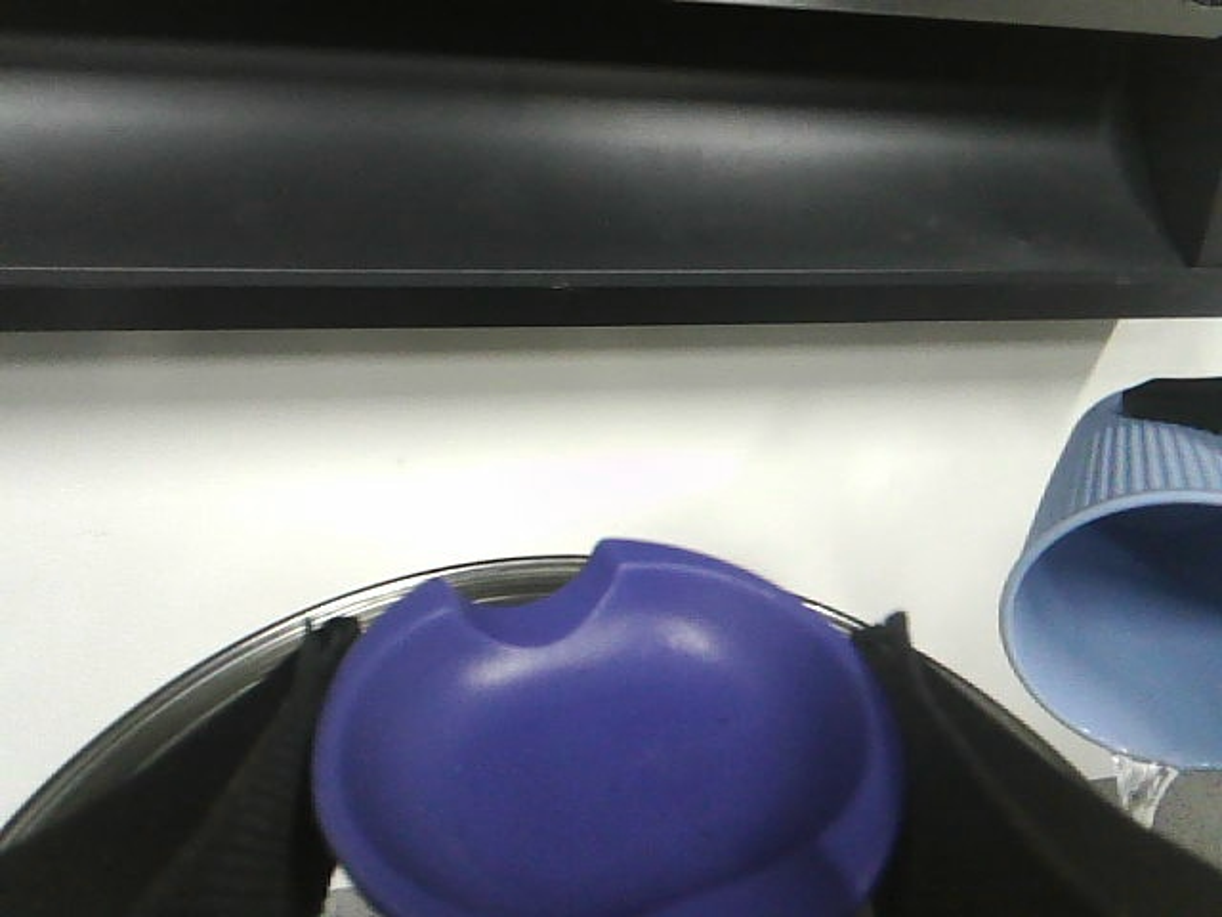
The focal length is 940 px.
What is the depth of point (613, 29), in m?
0.39
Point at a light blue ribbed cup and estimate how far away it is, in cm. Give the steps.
Location: (1127, 574)
Edge pixels: (1110, 396), (1110, 751)
Span in the image = 751 - 396 = 355 px
True span ~ 10.6 cm
Distance from the camera = focal length * true span / span in the image = 940 * 10.6 / 355 = 28.1 cm
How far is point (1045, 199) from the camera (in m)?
0.43
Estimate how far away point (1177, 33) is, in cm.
40.4
